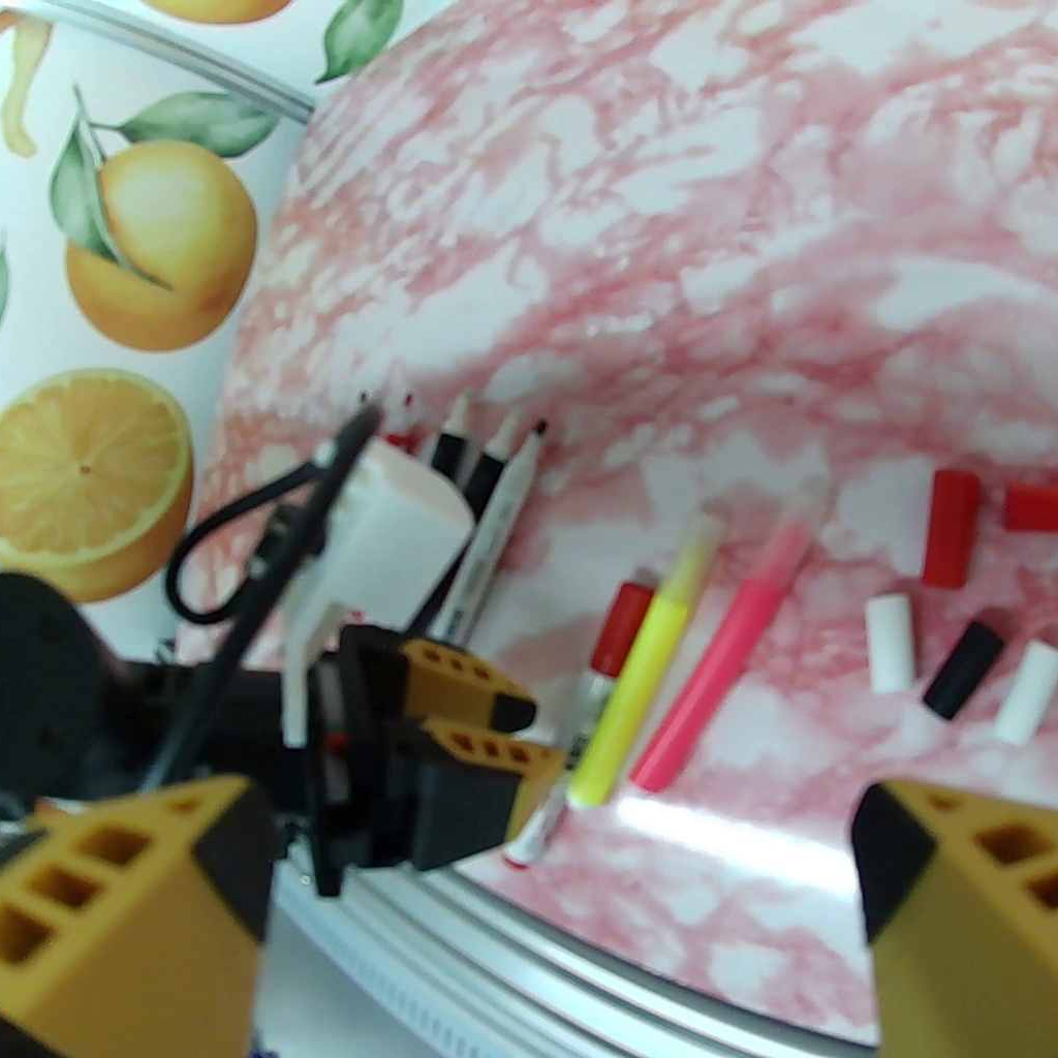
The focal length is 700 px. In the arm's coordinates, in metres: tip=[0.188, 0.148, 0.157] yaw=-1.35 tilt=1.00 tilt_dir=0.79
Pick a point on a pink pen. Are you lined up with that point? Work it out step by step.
Pink pen: at (763, 593)
Spot straight below the gripper: (876, 749)
Gap right in the picture ≈ -0.035 m
Gap up in the picture ≈ 0.059 m
Picture right, in the arm's axes = (cos(yaw), sin(yaw)) = (cos(-1.35), sin(-1.35)) = (0.219, -0.976)
Picture up, in the arm's axes = (-sin(yaw), cos(yaw)) = (0.976, 0.219)
Move = gap right × picture right + gap up × picture up = -0.035 × (0.219, -0.976) + 0.059 × (0.976, 0.219) = (0.050, 0.047) m
New position = tip + move = (0.188, 0.148) + (0.050, 0.047) = (0.238, 0.195) m
Distance to move = √(0.050² + 0.047²) = 0.069 m
Lined up (within 0.02 m)? 0.069 ≥ 0.02, so no
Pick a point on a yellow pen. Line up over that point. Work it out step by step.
Yellow pen: at (648, 662)
Spot straight below the gripper: (876, 749)
Gap right in the picture ≈ -0.084 m
Gap up in the picture ≈ 0.039 m
Picture right, in the arm's axes = (cos(yaw), sin(yaw)) = (cos(-1.35), sin(-1.35)) = (0.219, -0.976)
Picture up, in the arm's axes = (-sin(yaw), cos(yaw)) = (0.976, 0.219)
Move = gap right × picture right + gap up × picture up = -0.084 × (0.219, -0.976) + 0.039 × (0.976, 0.219) = (0.020, 0.091) m
New position = tip + move = (0.188, 0.148) + (0.020, 0.091) = (0.208, 0.239) m
Distance to move = √(0.020² + 0.091²) = 0.093 m
Already lined up (within 0.02 m)? 0.093 ≥ 0.02, so no
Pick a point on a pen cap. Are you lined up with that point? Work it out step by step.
Pen cap: at (799, 523)
Spot straight below the gripper: (876, 749)
Gap right in the picture ≈ -0.019 m
Gap up in the picture ≈ 0.081 m
Picture right, in the arm's axes = (cos(yaw), sin(yaw)) = (cos(-1.35), sin(-1.35)) = (0.219, -0.976)
Picture up, in the arm's axes = (-sin(yaw), cos(yaw)) = (0.976, 0.219)
Move = gap right × picture right + gap up × picture up = -0.019 × (0.219, -0.976) + 0.081 × (0.976, 0.219) = (0.075, 0.036) m
New position = tip + move = (0.188, 0.148) + (0.075, 0.036) = (0.263, 0.184) m
Distance to move = √(0.075² + 0.036²) = 0.083 m
Lined up (within 0.02 m)? 0.083 ≥ 0.02, so no
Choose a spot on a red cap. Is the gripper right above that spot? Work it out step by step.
Red cap: at (629, 608)
Spot straight below the gripper: (876, 749)
Gap right in the picture ≈ -0.092 m
Gap up in the picture ≈ 0.062 m
Picture right, in the arm's axes = (cos(yaw), sin(yaw)) = (cos(-1.35), sin(-1.35)) = (0.219, -0.976)
Picture up, in the arm's axes = (-sin(yaw), cos(yaw)) = (0.976, 0.219)
Move = gap right × picture right + gap up × picture up = -0.092 × (0.219, -0.976) + 0.062 × (0.976, 0.219) = (0.040, 0.103) m
New position = tip + move = (0.188, 0.148) + (0.040, 0.103) = (0.228, 0.251) m
Distance to move = √(0.040² + 0.103²) = 0.110 m
Lined up (within 0.02 m)? 0.110 ≥ 0.02, so no
